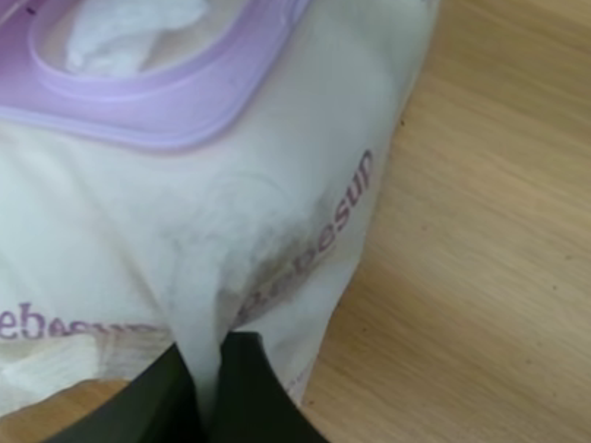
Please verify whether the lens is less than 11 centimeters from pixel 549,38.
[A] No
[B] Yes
[A] No
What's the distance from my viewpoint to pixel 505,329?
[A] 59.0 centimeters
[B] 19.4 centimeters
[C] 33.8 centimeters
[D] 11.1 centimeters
[B] 19.4 centimeters
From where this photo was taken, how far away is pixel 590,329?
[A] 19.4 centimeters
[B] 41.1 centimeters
[A] 19.4 centimeters
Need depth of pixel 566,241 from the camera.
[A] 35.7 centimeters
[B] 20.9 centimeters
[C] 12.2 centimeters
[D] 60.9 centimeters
[B] 20.9 centimeters
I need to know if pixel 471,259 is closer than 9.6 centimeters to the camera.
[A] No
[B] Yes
[A] No
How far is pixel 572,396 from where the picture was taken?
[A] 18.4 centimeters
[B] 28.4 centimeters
[A] 18.4 centimeters
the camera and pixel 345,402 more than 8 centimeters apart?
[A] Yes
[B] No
[A] Yes
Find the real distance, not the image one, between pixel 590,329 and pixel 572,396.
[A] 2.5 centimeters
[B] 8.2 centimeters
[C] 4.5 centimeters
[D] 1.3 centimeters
[A] 2.5 centimeters
